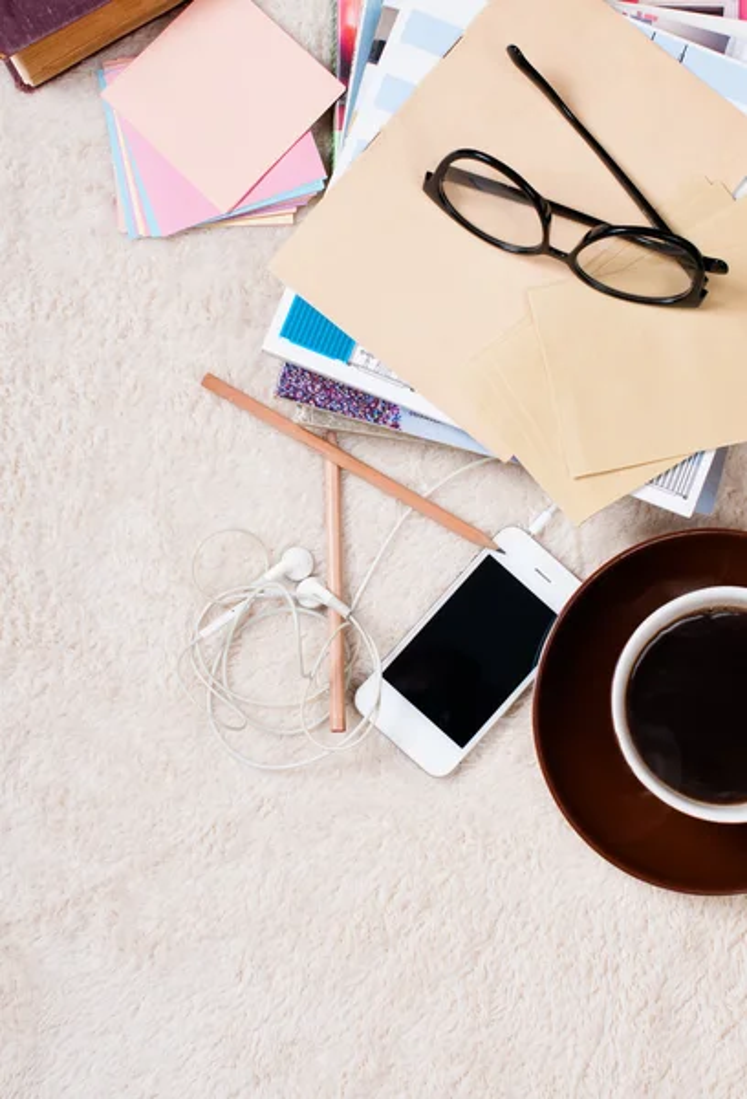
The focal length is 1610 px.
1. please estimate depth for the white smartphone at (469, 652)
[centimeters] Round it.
82 cm
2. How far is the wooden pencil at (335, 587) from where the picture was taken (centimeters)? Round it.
81 cm
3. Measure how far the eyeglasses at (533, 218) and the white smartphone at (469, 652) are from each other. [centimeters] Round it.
22 cm
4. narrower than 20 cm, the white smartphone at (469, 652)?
yep
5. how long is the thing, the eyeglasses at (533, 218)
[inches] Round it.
6 in
